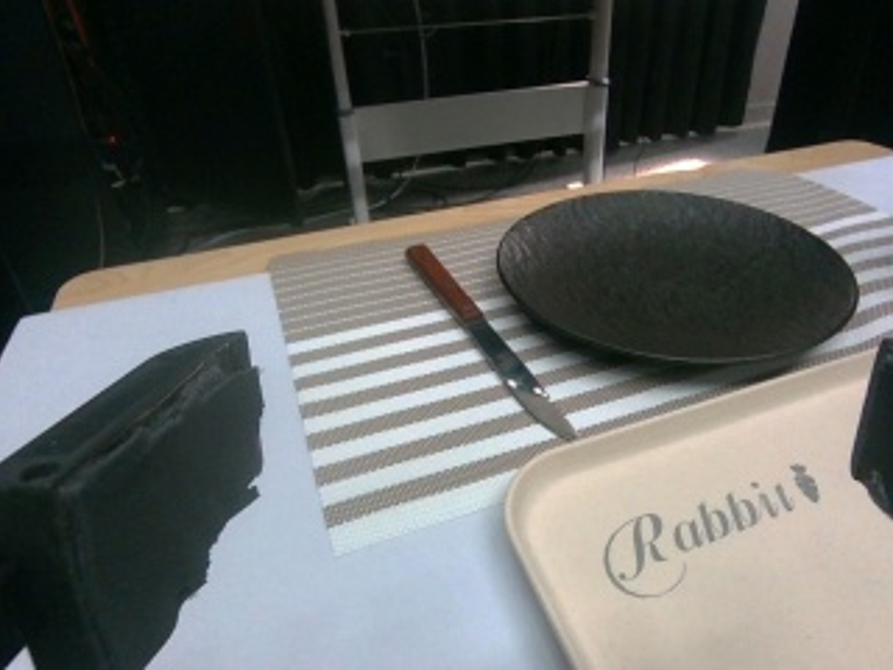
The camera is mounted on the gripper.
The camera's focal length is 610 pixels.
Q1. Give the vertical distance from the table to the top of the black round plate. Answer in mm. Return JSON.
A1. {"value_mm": 23}

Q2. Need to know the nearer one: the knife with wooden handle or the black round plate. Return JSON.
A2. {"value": "knife with wooden handle"}

